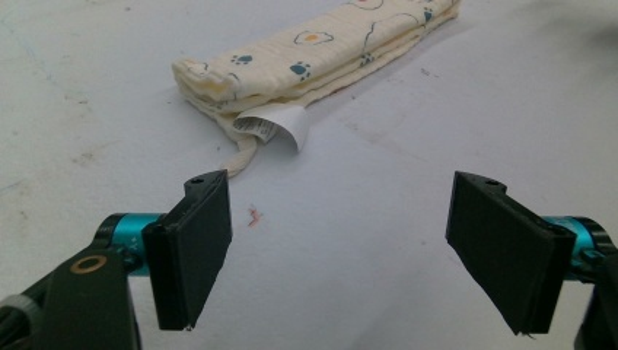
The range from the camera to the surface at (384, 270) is 0.146m.
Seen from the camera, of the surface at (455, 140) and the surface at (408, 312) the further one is the surface at (455, 140).
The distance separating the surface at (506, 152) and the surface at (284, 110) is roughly 0.148m.
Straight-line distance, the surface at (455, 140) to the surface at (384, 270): 0.113m.
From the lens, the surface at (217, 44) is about 0.273m away.
